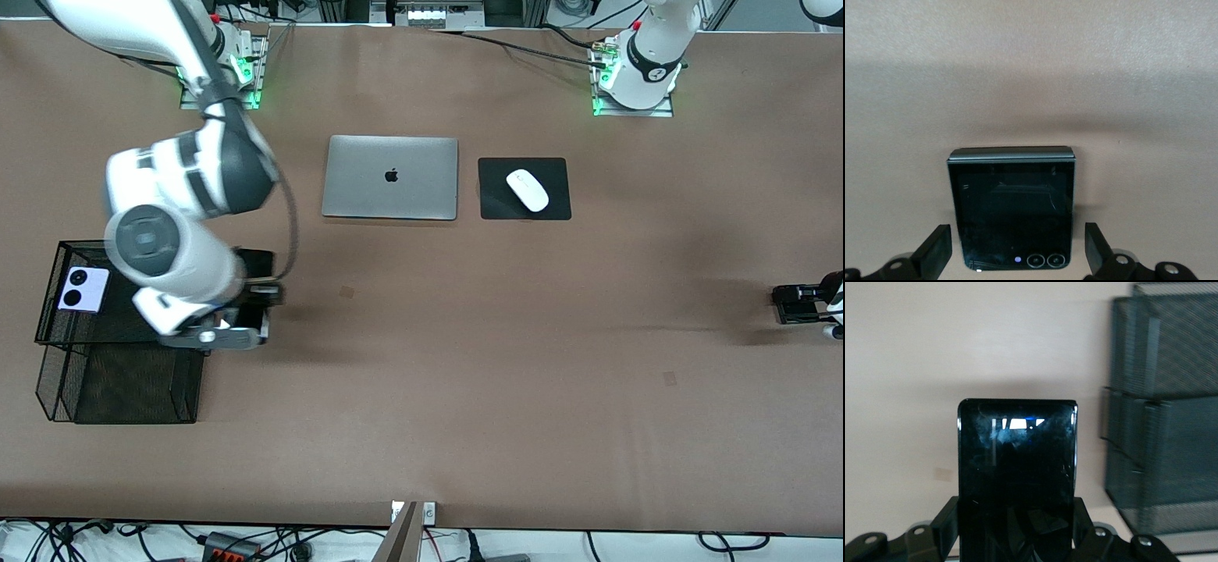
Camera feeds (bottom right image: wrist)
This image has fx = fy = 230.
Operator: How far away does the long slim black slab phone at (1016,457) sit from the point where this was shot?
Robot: The camera is separated from the long slim black slab phone at (1016,457) by 135 mm.
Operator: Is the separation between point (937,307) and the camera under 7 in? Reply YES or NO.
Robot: NO
